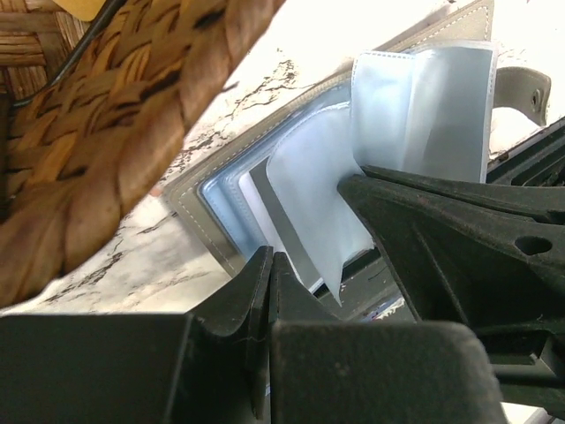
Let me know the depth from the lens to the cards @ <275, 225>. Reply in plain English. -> Estimated at 15.9 cm.
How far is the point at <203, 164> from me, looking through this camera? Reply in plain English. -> It's about 13.1 cm away.
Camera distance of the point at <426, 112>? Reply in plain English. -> Maybe 15.6 cm.
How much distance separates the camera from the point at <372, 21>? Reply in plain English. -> I'd say 13.9 cm.
